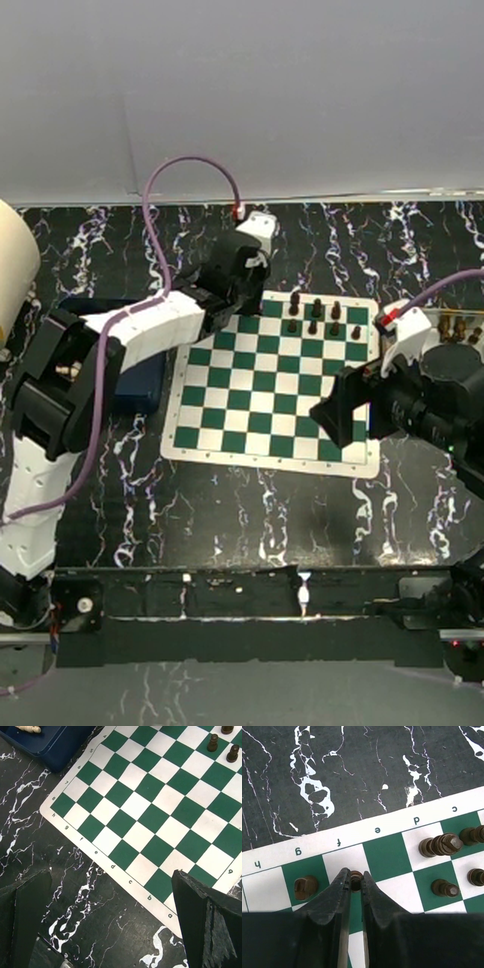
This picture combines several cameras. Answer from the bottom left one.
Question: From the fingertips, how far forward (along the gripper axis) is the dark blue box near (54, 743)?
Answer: 0.29 m

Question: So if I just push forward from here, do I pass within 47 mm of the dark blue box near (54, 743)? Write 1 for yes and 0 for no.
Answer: 0

